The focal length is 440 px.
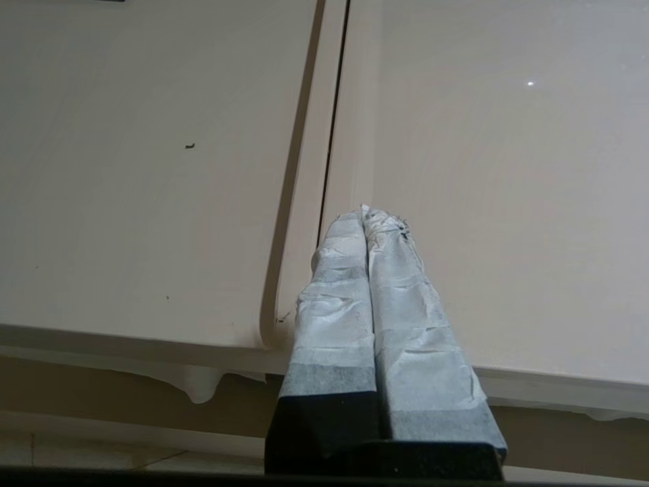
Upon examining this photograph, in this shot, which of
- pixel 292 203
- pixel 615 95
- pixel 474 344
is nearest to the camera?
pixel 474 344

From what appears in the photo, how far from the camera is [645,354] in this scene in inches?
8.50

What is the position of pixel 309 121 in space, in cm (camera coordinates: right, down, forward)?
(-1.0, -8.1, 28.8)

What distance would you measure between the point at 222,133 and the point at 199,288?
11.0cm

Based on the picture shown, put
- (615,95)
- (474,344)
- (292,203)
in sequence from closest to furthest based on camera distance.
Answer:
1. (474,344)
2. (292,203)
3. (615,95)

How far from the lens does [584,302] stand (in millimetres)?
230

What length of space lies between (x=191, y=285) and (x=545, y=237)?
201 mm

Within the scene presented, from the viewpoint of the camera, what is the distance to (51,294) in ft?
0.742

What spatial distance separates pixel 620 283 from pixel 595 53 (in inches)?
7.82

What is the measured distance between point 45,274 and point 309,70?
212 millimetres

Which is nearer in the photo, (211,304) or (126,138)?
(211,304)

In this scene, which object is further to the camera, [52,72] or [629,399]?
[52,72]

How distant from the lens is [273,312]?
0.226 meters

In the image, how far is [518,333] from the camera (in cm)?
22.1

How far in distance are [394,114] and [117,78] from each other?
19.6 cm

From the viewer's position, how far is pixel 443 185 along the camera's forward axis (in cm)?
26.7

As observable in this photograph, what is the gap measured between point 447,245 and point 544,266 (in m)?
0.054

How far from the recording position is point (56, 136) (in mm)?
280

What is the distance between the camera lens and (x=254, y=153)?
10.91 inches

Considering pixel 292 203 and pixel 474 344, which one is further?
pixel 292 203

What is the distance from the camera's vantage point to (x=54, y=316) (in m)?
0.221

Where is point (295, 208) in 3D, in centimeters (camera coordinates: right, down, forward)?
(-1.7, -2.0, 25.5)

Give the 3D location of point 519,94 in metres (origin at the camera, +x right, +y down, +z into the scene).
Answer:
(0.139, -0.106, 0.307)
